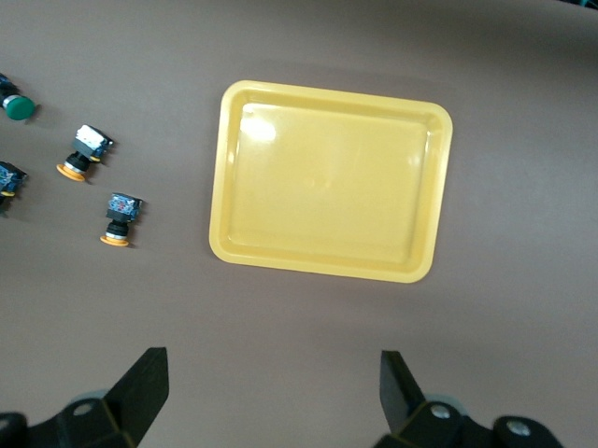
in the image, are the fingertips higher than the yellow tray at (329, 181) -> No.
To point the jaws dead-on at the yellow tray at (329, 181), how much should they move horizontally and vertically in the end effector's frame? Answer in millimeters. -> Move the gripper 57 millimeters right and 81 millimeters up.
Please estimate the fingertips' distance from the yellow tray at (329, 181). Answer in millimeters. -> It measures 414 millimeters.
